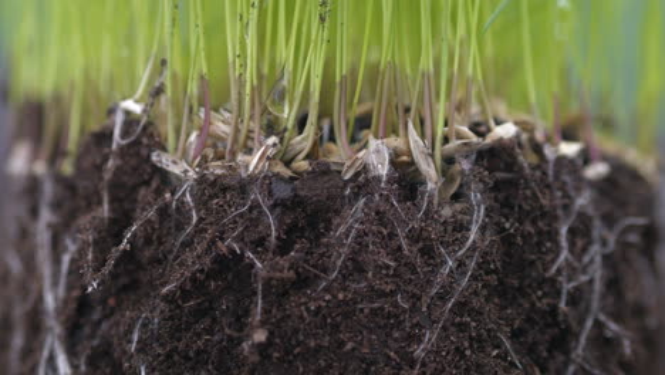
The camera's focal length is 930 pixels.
Seen from the camera, the white root at (111, 159) lies at a depth of 0.136m.
The point at (428, 220) lies at roughly 0.120m from the camera.
Between the point at (473, 239) and the white root at (111, 159), the distance is 0.053m.
The point at (372, 213) appears at a camera distance of 0.118m.
